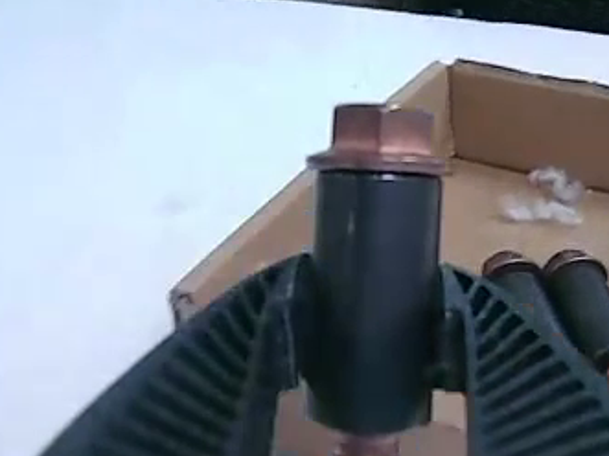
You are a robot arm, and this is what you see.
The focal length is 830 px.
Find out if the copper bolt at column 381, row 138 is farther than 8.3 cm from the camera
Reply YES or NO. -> YES
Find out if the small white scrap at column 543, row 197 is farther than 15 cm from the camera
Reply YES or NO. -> YES
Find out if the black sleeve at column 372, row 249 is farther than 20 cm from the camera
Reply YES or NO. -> NO
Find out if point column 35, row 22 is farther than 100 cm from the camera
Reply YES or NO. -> NO
